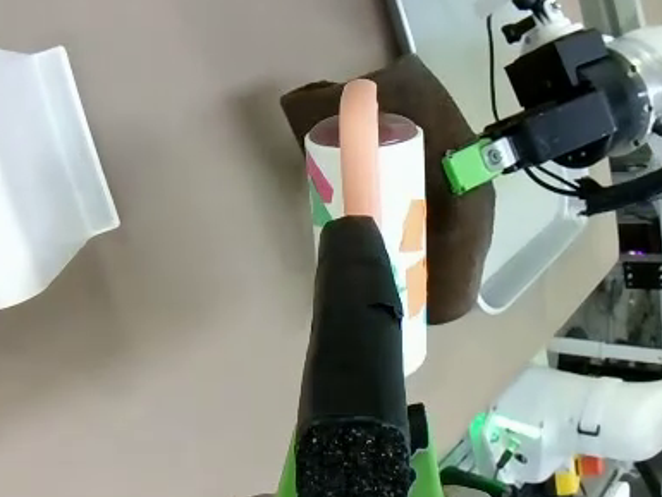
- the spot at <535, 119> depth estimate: 35 centimetres
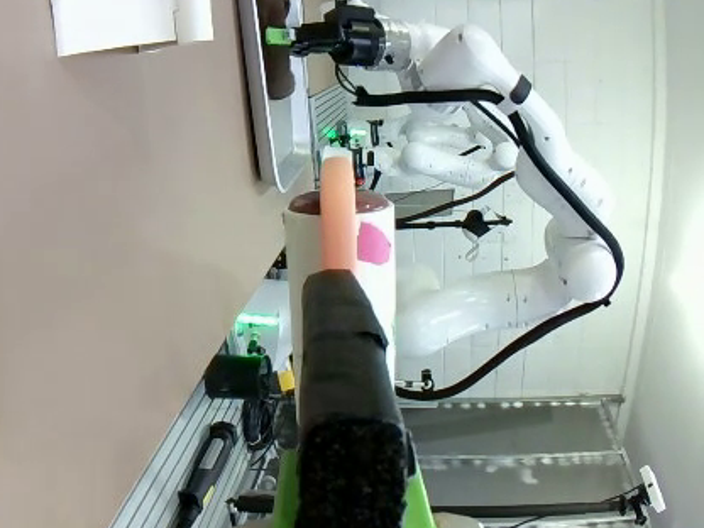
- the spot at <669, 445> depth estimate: 327 centimetres
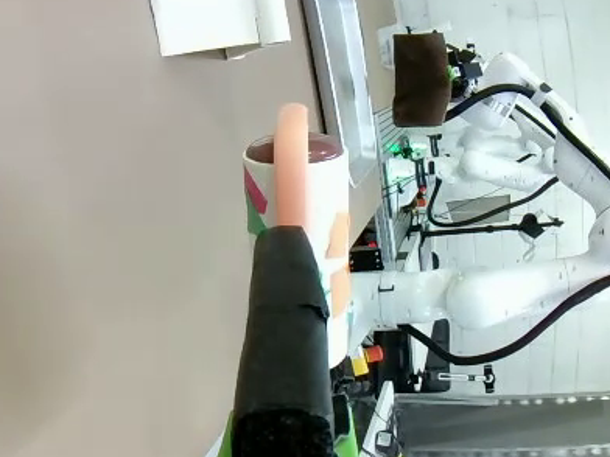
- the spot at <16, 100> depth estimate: 28 centimetres
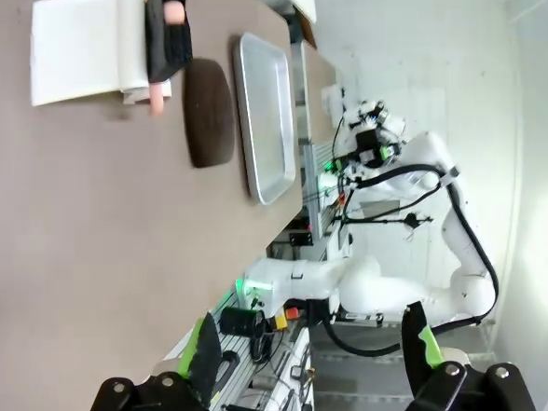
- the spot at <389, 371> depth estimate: 321 centimetres
